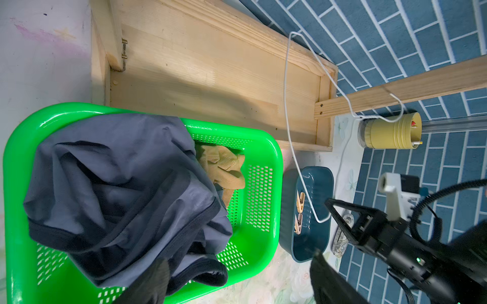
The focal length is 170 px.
To be in line with the green basket located at x=44, y=279, the fingertips should slide 9 inches left.
In the wrist view, the vertical jog that puts the tool tip in line with the green basket located at x=44, y=279 is 5 inches down.
For the fingertips to be even with the green basket located at x=44, y=279, the arm must advance 2 inches.
